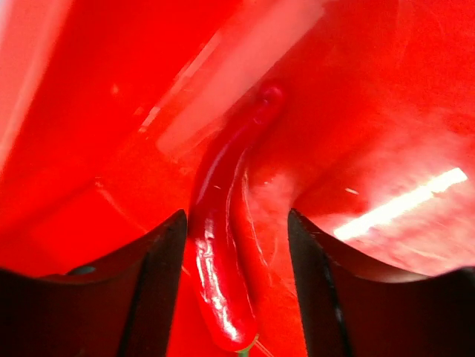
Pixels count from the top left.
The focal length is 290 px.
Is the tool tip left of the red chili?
No
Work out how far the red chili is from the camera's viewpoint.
About 15.6 cm
